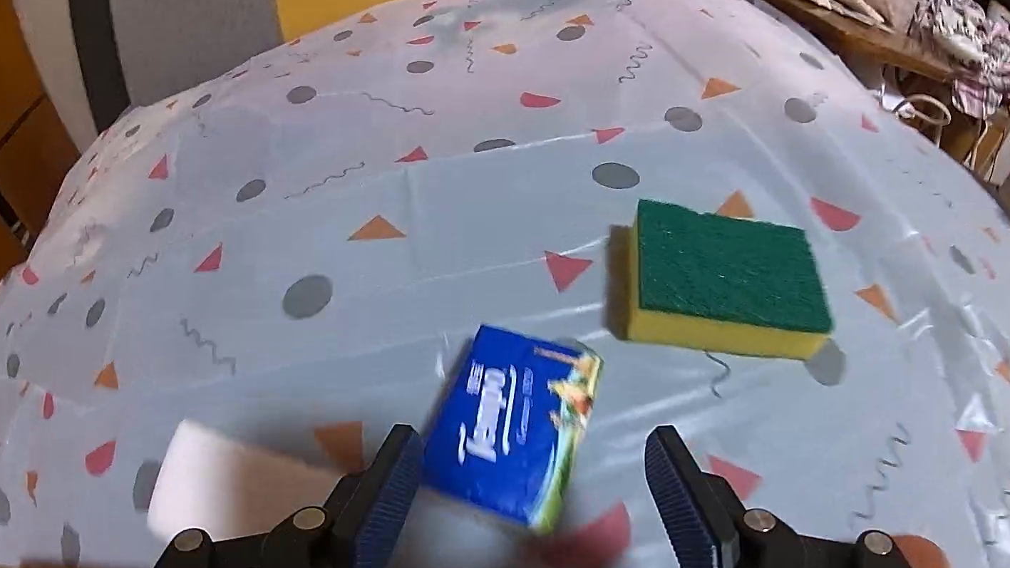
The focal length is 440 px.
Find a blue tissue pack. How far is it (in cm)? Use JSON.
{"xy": [516, 435], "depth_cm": 15.1}
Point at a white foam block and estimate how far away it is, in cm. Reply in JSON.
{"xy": [240, 491], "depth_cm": 13.4}
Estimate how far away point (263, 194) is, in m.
0.28
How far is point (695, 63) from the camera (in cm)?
32.7
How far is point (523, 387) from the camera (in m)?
0.16
